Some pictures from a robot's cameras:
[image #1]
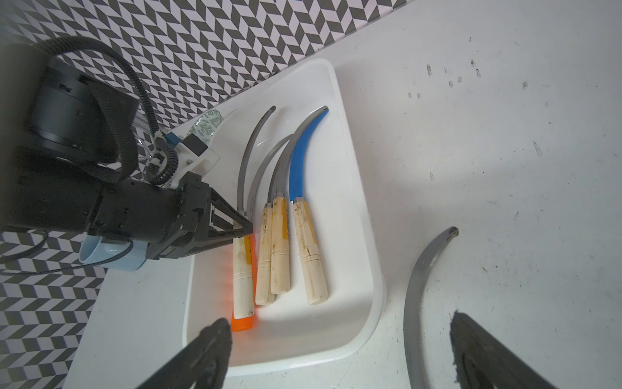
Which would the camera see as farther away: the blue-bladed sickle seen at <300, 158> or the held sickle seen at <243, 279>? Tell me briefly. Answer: The blue-bladed sickle is the more distant one.
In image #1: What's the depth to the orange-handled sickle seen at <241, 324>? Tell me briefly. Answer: The orange-handled sickle seen at <241, 324> sits about 11.1 inches away.
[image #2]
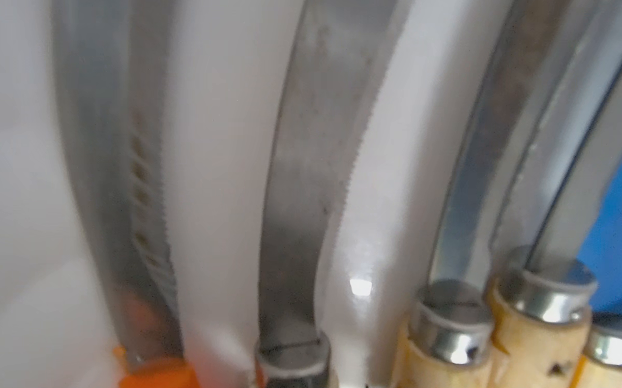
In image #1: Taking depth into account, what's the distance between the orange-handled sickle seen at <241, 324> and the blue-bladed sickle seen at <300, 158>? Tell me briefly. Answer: Around 9.2 inches, point to point.
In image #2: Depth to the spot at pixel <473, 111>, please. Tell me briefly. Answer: About 2.7 inches.
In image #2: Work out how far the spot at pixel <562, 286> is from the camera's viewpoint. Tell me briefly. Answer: It's about 3.1 inches away.
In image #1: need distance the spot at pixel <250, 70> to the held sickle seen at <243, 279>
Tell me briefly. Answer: Somewhere around 18.4 inches.
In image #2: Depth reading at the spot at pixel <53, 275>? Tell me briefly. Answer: Somewhere near 2.6 inches.
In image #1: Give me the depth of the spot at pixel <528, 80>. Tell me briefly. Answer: Estimated at 9.4 inches.
